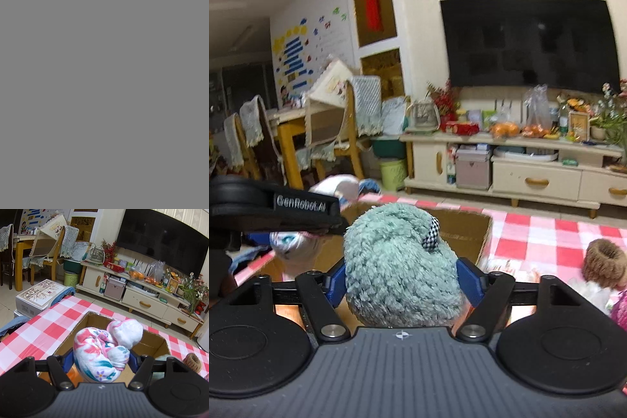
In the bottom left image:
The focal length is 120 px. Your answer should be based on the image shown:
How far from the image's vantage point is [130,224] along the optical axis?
1.12 meters

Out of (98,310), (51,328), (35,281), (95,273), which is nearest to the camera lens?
(51,328)

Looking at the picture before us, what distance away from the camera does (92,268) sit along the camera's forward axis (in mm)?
1294

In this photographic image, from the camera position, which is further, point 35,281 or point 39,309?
point 35,281

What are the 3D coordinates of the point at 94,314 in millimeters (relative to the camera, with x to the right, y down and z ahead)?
(-23, 2, 272)

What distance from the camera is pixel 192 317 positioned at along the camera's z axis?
3.779ft

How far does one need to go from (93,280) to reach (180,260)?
108.8cm

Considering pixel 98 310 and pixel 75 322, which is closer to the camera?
pixel 75 322

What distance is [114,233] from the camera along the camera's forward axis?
1.27 meters

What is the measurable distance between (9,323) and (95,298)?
121.6cm

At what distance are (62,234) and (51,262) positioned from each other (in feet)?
1.18

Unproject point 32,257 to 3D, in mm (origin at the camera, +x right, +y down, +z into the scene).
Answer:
(-864, -702, 1157)

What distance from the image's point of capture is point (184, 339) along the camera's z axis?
122.5cm

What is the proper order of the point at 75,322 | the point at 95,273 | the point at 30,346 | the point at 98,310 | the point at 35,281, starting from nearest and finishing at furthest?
the point at 30,346 → the point at 75,322 → the point at 98,310 → the point at 95,273 → the point at 35,281

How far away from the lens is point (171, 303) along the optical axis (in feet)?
3.99

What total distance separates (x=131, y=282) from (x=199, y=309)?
1.01 metres

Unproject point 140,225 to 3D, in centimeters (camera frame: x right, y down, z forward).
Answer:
(42.9, -105.3, 109.3)

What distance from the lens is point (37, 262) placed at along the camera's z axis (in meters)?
1.22

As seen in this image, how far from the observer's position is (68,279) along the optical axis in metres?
1.46

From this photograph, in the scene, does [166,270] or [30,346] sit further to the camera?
[166,270]

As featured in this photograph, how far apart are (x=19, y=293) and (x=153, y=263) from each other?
1617 mm

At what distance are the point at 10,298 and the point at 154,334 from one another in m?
1.46

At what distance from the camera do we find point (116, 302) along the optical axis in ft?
4.46
